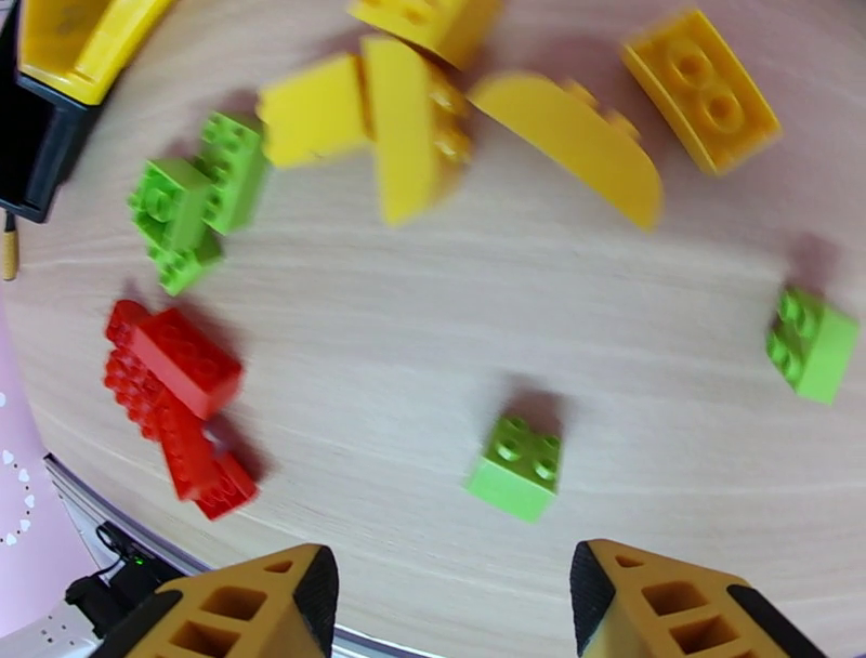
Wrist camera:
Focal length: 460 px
Operator: The single green lego at x=519, y=468 sideways from the fingers: how far? (Unit: cm) Roughly is fine.
Robot: 2 centimeters to the right
Operator: Estimate how much forward motion is left before the fingertips draw level with the single green lego at x=519, y=468. (Unit: cm) Roughly is fine.
Robot: 6 centimeters
